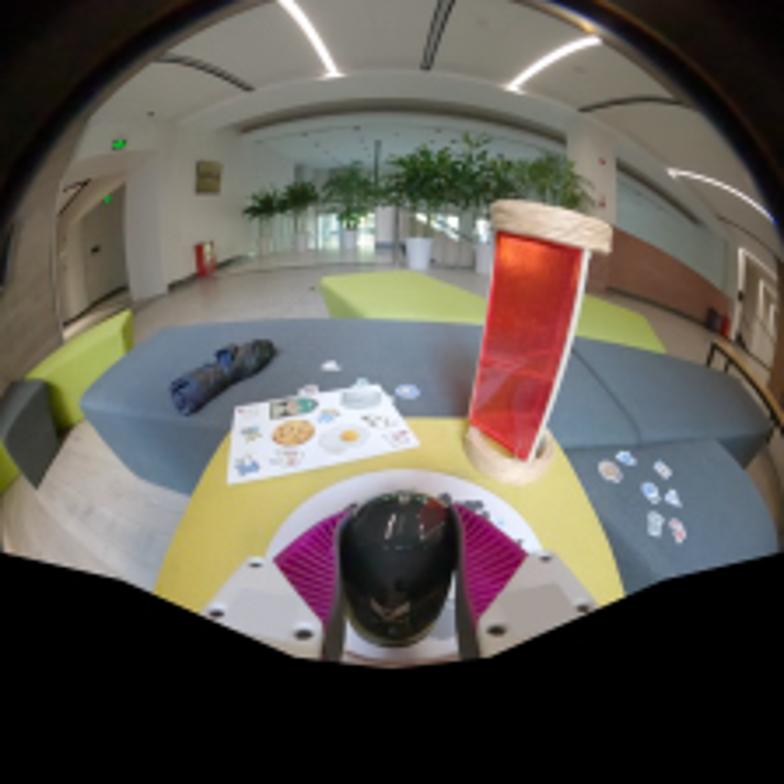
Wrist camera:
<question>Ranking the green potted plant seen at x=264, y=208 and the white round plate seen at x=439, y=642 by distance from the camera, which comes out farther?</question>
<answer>The green potted plant.</answer>
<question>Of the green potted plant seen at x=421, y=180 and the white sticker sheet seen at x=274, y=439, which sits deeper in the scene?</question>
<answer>The green potted plant.</answer>
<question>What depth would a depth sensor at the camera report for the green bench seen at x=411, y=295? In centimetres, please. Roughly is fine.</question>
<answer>103 centimetres.</answer>
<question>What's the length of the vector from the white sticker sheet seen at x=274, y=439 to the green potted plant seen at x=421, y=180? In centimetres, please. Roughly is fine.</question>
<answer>363 centimetres.</answer>
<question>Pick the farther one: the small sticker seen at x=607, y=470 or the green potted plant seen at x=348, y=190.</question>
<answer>The green potted plant.</answer>
